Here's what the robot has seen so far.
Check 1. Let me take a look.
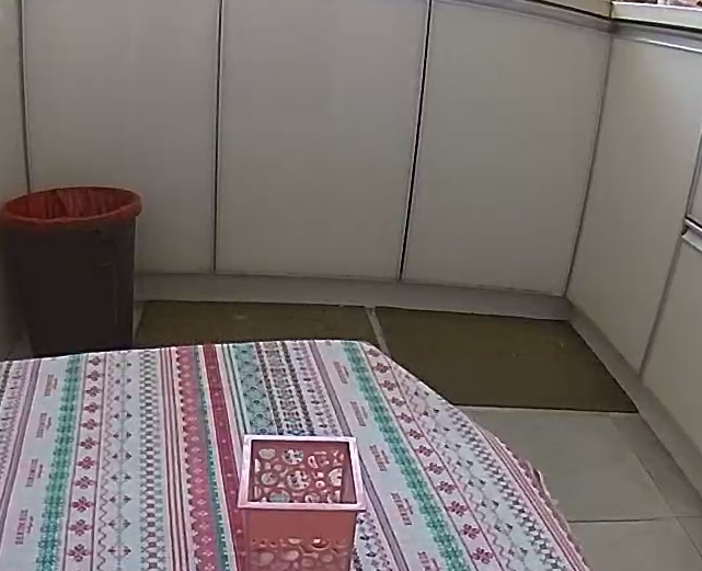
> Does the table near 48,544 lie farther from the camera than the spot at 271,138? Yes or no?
no
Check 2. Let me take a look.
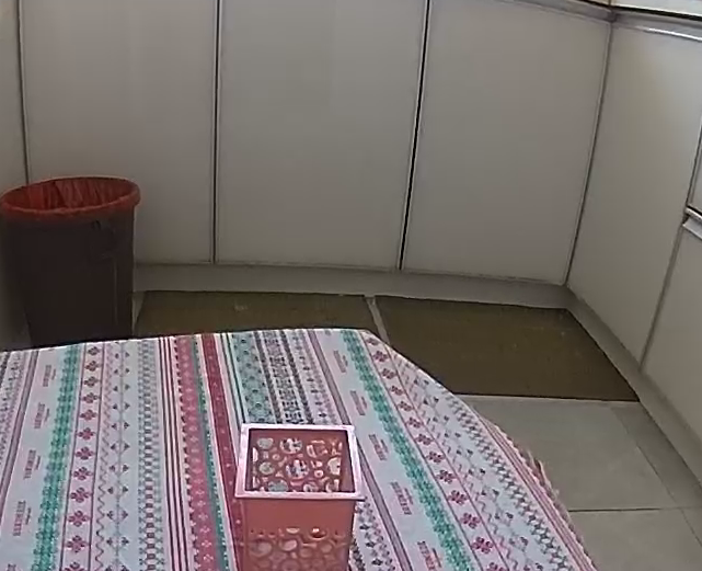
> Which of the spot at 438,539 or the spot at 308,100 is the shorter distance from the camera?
the spot at 438,539
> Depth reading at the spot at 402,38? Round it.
roughly 128 centimetres
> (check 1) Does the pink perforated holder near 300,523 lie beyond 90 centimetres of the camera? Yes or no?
no
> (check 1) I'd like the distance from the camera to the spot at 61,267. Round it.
roughly 109 centimetres
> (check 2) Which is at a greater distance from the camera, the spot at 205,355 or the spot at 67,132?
the spot at 67,132
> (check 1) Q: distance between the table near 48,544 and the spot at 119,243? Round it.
roughly 77 centimetres
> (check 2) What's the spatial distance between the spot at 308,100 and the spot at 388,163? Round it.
roughly 21 centimetres
